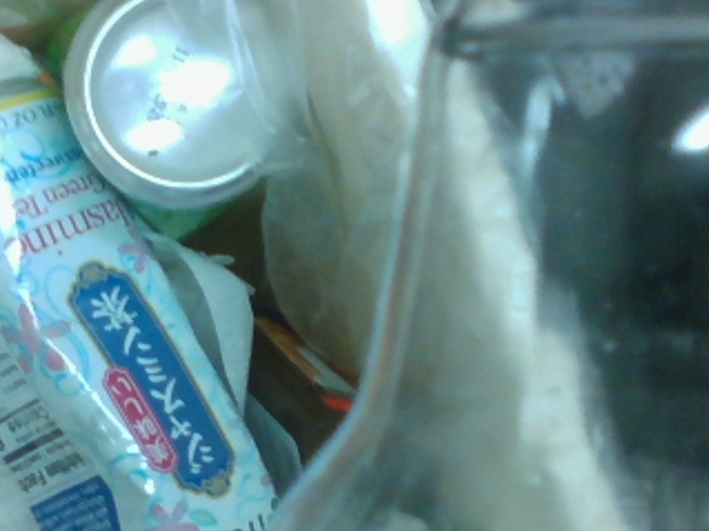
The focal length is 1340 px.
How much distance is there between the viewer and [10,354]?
0.311 meters

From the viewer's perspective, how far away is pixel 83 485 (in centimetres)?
32.0

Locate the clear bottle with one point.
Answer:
(618, 432)

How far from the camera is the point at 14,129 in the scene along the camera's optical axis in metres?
0.306

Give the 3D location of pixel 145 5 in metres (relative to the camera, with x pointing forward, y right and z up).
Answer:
(0.306, -0.047, 0.059)

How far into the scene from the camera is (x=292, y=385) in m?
0.363

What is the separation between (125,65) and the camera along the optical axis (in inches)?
12.01

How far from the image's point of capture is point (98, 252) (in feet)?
1.021

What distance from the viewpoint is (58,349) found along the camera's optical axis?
308 mm

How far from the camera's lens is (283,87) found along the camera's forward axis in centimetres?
31.6

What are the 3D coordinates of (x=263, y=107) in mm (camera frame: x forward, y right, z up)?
(316, -21, 37)
